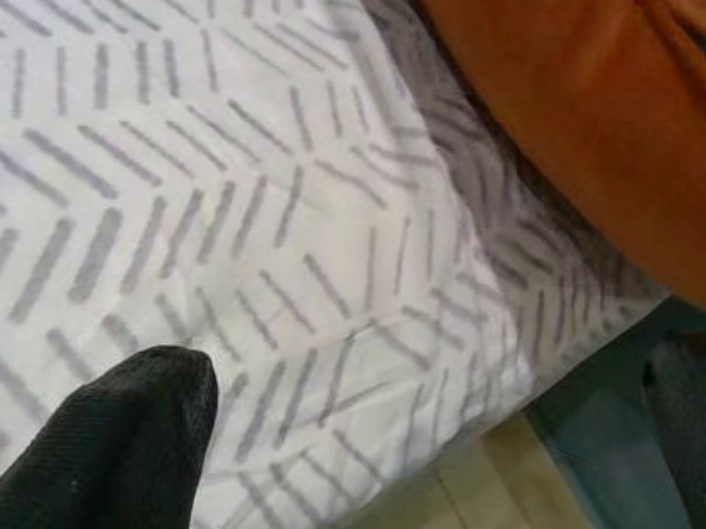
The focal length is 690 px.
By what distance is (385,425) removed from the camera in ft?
0.866

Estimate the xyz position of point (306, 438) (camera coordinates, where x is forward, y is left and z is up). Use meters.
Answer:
(0.244, 0.017, -0.063)

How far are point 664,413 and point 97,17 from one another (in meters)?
0.256

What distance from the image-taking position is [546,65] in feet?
0.826

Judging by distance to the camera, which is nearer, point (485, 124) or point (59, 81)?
point (59, 81)

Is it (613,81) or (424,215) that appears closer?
(613,81)

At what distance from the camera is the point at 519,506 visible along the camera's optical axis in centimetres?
80.2

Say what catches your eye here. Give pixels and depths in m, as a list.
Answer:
- patterned sheet [97, 159]: 0.246 m

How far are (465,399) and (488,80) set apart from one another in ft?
0.430

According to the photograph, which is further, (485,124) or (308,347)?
(485,124)

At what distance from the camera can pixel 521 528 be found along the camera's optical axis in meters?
0.792

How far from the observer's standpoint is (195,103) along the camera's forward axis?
0.272 meters

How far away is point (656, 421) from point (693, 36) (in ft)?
0.530

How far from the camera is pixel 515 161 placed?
12.61 inches

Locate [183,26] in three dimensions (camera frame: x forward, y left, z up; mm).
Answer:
(288, 68, 96)

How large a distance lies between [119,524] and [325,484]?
0.187m

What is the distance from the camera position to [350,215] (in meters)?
0.281

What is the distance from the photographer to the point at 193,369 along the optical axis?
95 millimetres
